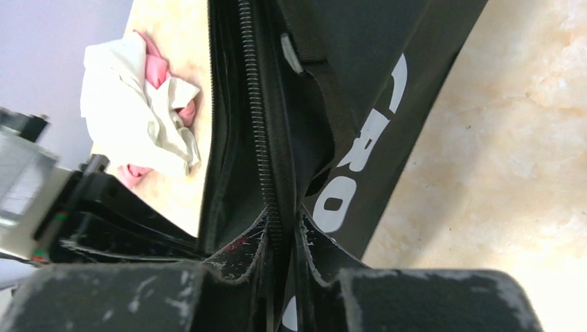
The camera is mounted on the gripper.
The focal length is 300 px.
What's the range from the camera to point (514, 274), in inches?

It's about 9.3in away.

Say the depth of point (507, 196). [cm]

Maybe 24.2cm.

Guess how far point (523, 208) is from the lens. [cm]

The camera is 23.6cm from point (523, 208).

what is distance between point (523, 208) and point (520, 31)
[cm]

Just about 14.4cm.

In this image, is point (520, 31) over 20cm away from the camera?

yes

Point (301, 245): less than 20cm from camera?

yes

